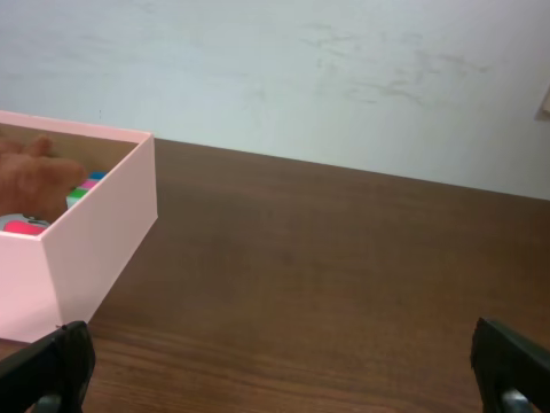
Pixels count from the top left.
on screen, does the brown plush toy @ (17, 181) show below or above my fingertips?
above

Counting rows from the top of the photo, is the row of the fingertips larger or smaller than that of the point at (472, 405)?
smaller

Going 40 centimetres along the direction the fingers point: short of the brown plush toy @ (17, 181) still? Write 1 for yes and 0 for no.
0

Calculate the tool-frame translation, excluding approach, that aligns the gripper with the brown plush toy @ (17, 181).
left 22.8 centimetres; down 4.6 centimetres

